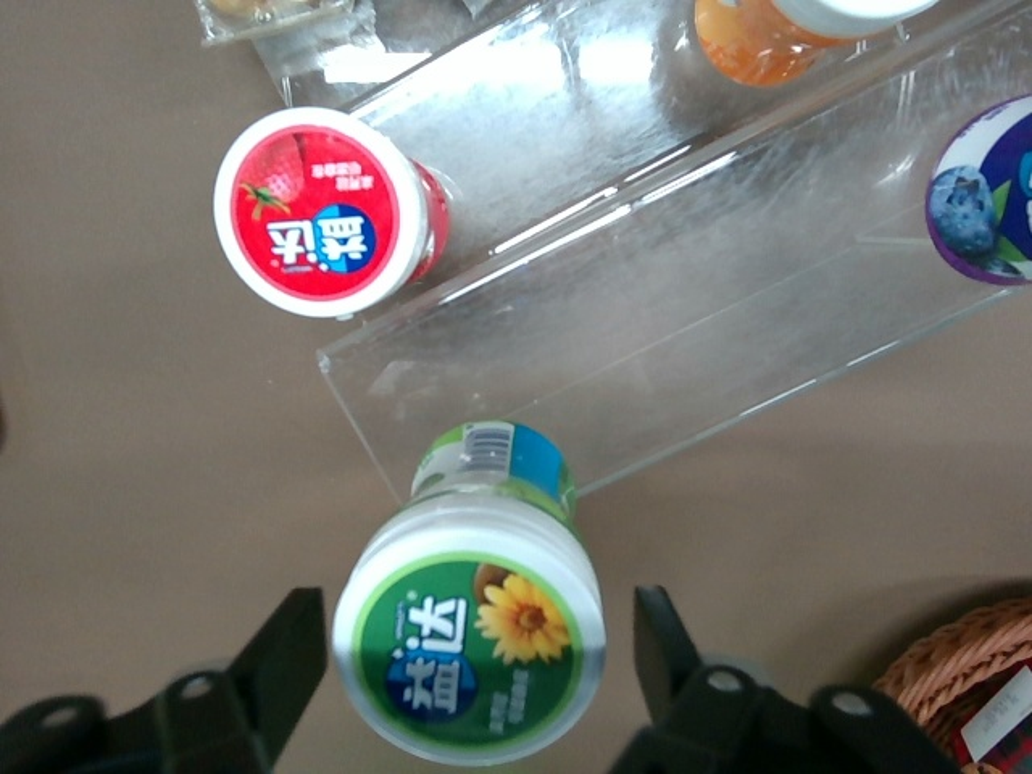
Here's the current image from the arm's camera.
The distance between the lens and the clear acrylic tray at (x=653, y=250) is 18.8 centimetres.
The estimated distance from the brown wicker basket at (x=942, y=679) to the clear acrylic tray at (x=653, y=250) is 29.4 centimetres.
